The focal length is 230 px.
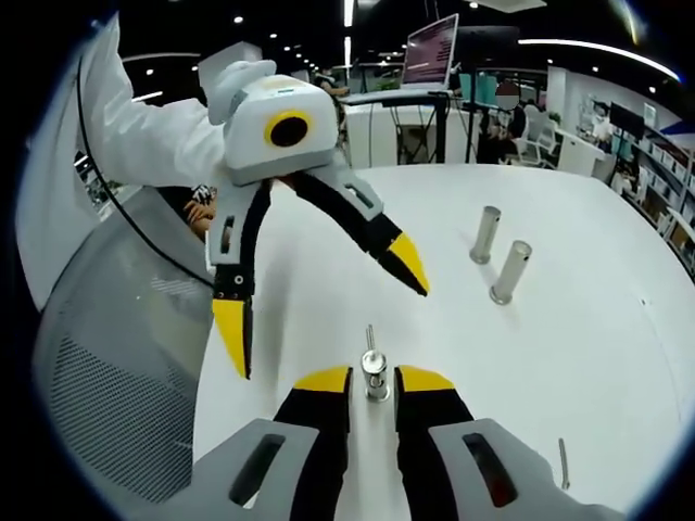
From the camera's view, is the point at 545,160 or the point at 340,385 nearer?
the point at 340,385

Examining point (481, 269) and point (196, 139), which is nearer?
point (196, 139)

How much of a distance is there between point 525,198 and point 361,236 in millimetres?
383

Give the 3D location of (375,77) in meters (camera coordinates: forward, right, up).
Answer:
(3.507, 0.276, 3.820)

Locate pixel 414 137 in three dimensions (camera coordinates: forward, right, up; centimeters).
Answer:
(175.5, 46.0, 112.9)

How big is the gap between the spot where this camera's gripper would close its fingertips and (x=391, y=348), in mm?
59

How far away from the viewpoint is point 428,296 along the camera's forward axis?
0.707 feet

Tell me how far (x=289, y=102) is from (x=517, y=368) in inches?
9.68

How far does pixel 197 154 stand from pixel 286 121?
14.2 cm

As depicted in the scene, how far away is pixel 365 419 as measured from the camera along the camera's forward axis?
13.9 cm

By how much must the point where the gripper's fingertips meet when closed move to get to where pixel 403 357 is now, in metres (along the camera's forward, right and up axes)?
(0.048, 0.029, -0.011)

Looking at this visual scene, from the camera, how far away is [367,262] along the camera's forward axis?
0.848 feet

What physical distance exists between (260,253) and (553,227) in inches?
18.01

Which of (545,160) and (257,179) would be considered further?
(545,160)

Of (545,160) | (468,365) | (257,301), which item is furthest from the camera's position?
(545,160)

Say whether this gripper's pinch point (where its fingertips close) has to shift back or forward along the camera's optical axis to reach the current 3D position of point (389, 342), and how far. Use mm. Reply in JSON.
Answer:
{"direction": "forward", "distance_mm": 60}

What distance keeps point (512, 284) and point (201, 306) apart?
0.34 m

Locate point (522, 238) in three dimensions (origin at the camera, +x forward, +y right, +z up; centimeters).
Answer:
(26.8, 22.8, 4.1)

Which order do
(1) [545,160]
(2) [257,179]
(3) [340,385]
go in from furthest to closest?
(1) [545,160]
(2) [257,179]
(3) [340,385]

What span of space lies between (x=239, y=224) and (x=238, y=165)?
3.7 cm

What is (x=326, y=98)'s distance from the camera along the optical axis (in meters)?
0.10

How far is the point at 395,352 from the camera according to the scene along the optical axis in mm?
177

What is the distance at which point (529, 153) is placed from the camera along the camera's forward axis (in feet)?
5.28

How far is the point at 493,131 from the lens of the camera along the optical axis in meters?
1.62

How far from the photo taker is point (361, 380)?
16.3cm

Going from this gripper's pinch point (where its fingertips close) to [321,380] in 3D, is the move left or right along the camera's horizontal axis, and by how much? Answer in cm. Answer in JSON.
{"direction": "left", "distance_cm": 2.1}

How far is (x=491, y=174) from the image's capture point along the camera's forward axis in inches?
17.29
